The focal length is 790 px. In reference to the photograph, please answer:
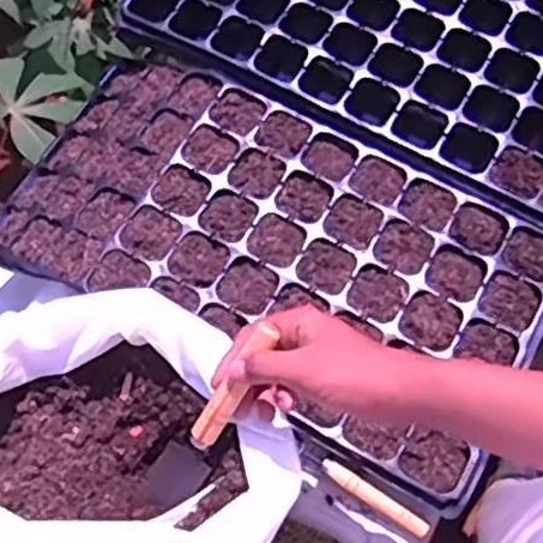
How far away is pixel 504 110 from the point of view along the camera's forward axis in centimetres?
78.1

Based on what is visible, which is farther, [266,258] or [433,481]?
[266,258]

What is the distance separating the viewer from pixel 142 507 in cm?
56.5

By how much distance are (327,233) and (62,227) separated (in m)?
0.251

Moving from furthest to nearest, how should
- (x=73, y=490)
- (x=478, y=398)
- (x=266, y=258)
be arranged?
(x=266, y=258) > (x=73, y=490) > (x=478, y=398)

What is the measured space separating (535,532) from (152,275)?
388mm

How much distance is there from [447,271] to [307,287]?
0.126 metres

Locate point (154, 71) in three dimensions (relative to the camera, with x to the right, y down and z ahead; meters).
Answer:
(-0.125, -0.213, 0.834)

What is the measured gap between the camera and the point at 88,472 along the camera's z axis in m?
0.570

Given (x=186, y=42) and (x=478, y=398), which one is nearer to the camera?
(x=478, y=398)

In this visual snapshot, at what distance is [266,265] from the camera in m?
0.720

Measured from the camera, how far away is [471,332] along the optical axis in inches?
27.22

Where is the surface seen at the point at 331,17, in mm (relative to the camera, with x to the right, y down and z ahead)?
(62, -263, 812)

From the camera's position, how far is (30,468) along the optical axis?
1.843 feet

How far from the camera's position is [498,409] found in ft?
1.588

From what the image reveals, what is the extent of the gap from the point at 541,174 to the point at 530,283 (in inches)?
4.29

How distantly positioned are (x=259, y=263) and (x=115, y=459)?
224 millimetres

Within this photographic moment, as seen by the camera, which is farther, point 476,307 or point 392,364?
point 476,307

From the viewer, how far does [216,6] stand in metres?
0.827

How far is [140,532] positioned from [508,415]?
0.251 meters

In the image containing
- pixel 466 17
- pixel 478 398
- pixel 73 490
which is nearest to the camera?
pixel 478 398

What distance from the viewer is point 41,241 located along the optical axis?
0.749m

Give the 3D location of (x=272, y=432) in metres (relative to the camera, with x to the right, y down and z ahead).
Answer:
(0.001, 0.112, 0.560)
